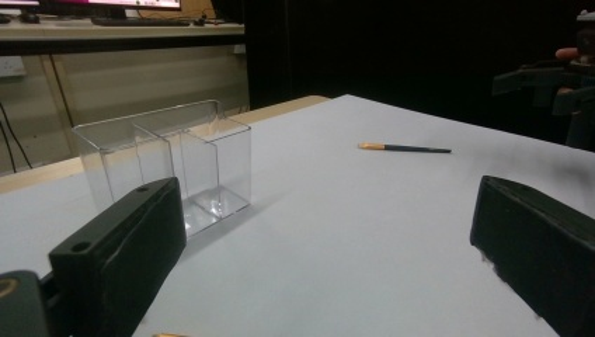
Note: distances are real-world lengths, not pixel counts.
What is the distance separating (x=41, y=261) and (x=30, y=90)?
1275mm

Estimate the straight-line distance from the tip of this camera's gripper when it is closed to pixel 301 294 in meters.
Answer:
0.145

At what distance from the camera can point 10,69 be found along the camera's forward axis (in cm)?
106.4

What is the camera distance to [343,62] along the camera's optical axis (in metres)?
1.513

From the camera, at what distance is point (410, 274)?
0.826 ft

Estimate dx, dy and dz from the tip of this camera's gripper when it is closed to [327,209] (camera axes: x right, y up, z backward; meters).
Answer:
(0.022, -0.037, -0.215)

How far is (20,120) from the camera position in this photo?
3.773 ft

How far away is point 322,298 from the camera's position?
22.7 cm

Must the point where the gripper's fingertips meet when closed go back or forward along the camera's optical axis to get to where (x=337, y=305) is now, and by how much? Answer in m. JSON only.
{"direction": "forward", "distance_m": 0.108}

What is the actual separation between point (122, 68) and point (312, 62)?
36.64 inches

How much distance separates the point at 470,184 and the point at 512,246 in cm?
36.2

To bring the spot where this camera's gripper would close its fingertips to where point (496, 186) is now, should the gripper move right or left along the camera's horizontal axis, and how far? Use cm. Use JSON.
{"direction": "right", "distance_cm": 4.4}

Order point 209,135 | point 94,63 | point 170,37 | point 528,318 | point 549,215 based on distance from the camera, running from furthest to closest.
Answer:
point 94,63, point 170,37, point 209,135, point 528,318, point 549,215

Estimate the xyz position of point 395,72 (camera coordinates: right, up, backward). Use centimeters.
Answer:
(42.8, 42.3, -133.9)

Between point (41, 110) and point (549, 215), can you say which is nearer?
point (549, 215)

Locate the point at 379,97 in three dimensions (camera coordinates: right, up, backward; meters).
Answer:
(0.384, 0.333, -1.432)

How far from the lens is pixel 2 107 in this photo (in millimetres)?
1095

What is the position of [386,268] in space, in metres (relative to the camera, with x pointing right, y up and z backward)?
(0.075, -0.085, -0.257)

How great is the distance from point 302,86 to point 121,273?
1.756m

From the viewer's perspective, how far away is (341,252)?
0.272m

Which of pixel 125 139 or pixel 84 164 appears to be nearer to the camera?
pixel 84 164

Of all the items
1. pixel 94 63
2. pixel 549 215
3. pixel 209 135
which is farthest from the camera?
pixel 94 63

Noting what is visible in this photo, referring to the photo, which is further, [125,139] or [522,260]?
[125,139]

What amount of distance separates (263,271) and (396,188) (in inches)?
8.06

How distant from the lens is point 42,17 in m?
1.418

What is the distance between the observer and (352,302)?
0.225 metres

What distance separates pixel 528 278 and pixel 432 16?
1340 millimetres
